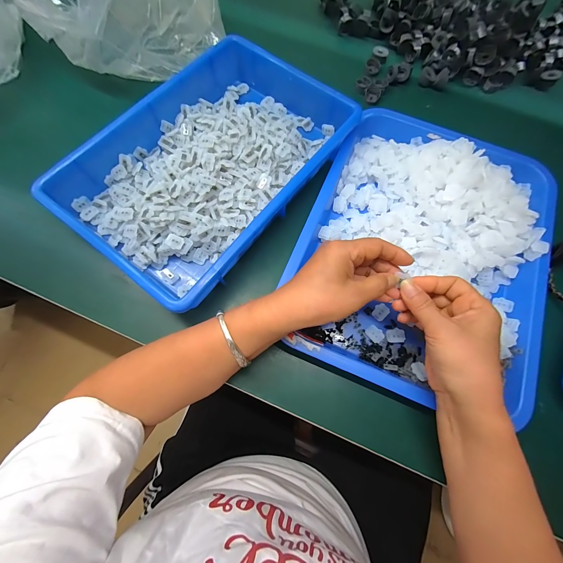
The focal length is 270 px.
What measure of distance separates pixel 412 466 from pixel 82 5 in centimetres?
68.7

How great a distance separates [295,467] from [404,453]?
217 mm

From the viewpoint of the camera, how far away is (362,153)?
0.405 m

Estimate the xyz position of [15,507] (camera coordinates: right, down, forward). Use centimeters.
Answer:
(-16.8, 14.3, 16.9)

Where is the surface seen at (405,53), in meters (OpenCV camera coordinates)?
(0.233, -0.429, 0.503)

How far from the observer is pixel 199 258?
0.353 m

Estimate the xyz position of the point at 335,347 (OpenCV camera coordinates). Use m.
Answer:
(0.066, 0.080, 0.326)

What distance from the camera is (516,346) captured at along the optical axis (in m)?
0.310

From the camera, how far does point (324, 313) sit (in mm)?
238

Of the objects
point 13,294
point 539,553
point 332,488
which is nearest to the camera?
point 539,553

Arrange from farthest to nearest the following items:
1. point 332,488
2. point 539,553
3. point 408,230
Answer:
point 332,488 → point 408,230 → point 539,553

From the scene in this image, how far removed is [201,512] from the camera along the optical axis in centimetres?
25.8

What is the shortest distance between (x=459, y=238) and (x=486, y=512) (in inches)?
11.35

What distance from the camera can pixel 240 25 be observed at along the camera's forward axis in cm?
55.2

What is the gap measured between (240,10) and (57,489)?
31.66 inches

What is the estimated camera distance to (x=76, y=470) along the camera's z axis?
20.4 centimetres

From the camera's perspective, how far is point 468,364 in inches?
8.72

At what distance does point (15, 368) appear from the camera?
3.318 ft

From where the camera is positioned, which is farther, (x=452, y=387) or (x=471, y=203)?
(x=471, y=203)

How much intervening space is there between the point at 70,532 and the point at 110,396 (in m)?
0.100

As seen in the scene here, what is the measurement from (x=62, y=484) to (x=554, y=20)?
39.54 inches

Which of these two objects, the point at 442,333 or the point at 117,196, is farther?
the point at 117,196
